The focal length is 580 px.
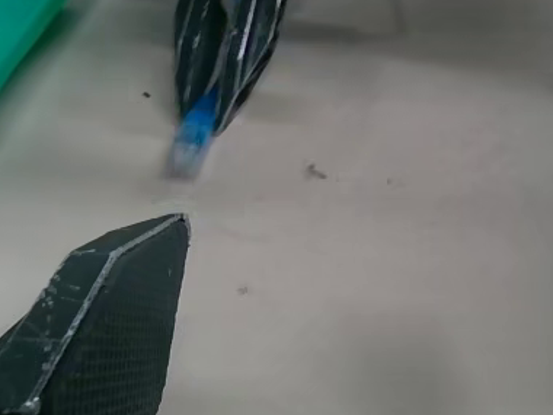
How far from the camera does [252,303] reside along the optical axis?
0.538ft

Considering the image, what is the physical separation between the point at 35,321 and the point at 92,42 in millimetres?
198

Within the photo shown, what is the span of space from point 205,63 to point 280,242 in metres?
0.078

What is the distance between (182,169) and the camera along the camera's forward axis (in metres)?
0.196

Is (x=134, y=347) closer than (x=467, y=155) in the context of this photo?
Yes

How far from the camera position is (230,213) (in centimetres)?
18.5

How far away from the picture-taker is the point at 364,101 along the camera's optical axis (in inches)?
8.27

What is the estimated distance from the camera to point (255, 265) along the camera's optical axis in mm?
172

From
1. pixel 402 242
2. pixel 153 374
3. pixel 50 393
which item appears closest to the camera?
pixel 50 393

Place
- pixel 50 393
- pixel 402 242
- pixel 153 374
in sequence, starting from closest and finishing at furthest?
pixel 50 393
pixel 153 374
pixel 402 242

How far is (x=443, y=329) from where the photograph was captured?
5.89 inches

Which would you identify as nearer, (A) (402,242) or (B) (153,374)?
(B) (153,374)

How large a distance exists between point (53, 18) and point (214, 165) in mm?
97

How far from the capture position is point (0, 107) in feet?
0.733

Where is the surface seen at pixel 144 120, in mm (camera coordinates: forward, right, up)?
(212, -47, 32)

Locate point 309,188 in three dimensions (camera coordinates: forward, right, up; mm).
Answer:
(188, 11, 6)

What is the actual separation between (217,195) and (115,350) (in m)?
0.119

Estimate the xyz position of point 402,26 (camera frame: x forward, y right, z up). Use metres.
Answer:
(0.234, 0.052, 0.075)

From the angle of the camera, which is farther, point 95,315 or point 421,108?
point 421,108

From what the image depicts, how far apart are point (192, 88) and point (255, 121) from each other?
2.5 centimetres

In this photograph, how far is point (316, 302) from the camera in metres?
0.162

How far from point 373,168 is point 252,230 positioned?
46 millimetres

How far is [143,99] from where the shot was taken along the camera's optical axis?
0.218 metres
